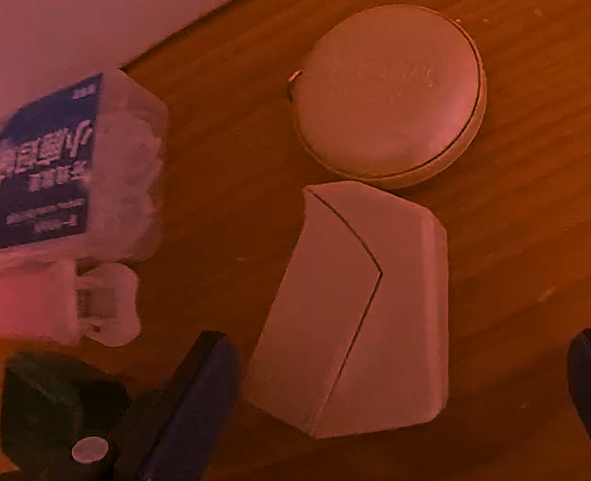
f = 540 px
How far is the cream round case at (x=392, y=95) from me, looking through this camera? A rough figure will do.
The cream round case at (x=392, y=95) lies at roughly 0.13 m from the camera.
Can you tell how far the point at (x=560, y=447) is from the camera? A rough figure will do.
From the lens, the point at (x=560, y=447) is about 0.12 m away.
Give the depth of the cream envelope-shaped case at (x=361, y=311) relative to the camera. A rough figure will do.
The cream envelope-shaped case at (x=361, y=311) is at a depth of 0.12 m.
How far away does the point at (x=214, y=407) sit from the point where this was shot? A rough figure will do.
The distance from the camera to the point at (x=214, y=407) is 0.11 m.
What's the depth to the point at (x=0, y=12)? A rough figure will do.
In this image, the depth of the point at (x=0, y=12) is roughly 0.15 m.
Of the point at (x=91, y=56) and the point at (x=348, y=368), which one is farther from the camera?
Measured from the camera, the farther of the point at (x=348, y=368) and the point at (x=91, y=56) is the point at (x=91, y=56).
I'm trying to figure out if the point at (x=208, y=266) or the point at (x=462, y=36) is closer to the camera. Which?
Of the point at (x=208, y=266) and the point at (x=462, y=36), the camera is closer to the point at (x=462, y=36).
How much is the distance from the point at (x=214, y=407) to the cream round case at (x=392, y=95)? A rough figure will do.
The Euclidean distance from the point at (x=214, y=407) to the cream round case at (x=392, y=95) measures 0.09 m.
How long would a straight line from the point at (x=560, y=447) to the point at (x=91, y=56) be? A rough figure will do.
The direct distance between the point at (x=560, y=447) and the point at (x=91, y=56) works out to 0.20 m.
